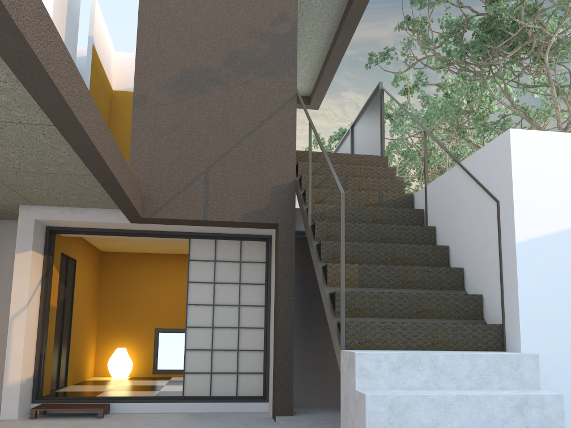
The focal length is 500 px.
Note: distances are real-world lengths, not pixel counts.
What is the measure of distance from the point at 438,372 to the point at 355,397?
523 millimetres

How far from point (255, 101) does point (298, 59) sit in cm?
302

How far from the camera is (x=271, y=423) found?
4799mm

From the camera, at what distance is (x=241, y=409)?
5.46 m

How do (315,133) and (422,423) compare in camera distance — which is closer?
(422,423)

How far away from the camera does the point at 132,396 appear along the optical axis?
548cm

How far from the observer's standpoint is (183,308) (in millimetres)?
8332

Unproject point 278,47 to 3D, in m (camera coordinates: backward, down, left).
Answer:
(-5.78, -1.85, 0.08)

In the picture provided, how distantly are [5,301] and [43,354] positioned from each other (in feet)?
2.94

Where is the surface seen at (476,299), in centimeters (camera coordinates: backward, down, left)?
(-363, 63, -140)

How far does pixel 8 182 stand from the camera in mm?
4504

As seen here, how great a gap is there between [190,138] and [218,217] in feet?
2.94

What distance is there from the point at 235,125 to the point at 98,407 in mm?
3287

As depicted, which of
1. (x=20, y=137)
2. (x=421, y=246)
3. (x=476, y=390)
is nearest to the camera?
(x=476, y=390)

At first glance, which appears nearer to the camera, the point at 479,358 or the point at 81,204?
the point at 479,358

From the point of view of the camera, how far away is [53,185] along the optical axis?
4.59 metres

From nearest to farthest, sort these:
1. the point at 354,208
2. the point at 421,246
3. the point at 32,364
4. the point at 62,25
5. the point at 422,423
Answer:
the point at 422,423 → the point at 421,246 → the point at 354,208 → the point at 32,364 → the point at 62,25

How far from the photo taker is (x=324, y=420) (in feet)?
15.3

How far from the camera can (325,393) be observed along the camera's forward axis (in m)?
5.38

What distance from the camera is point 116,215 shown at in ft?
17.7

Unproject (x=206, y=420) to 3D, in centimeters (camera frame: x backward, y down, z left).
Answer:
(-487, 208, 80)

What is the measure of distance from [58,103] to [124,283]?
613cm
